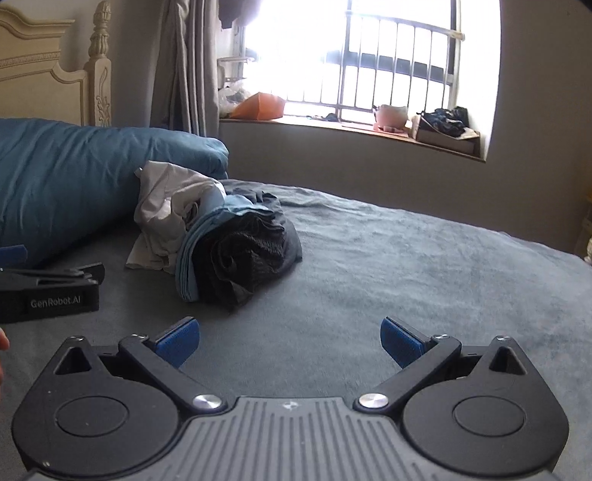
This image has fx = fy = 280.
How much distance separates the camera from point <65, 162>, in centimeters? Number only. 42.0
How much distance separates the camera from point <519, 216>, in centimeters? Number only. 118.5
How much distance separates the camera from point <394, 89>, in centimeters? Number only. 178.0
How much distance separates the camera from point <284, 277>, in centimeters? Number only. 44.0
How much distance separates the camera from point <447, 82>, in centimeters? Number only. 164.6
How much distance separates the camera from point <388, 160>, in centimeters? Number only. 133.4
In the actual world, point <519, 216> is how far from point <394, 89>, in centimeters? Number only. 123.4
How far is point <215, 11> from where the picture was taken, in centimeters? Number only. 114.2
